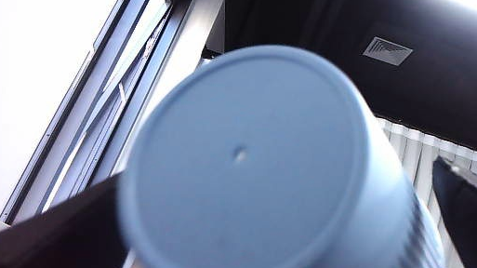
Q: What's the distance from my viewpoint to the pale blue cup at 267,199? Answer in cm. Roughly is fine. Reply in plain English.
A: Close to 8 cm.
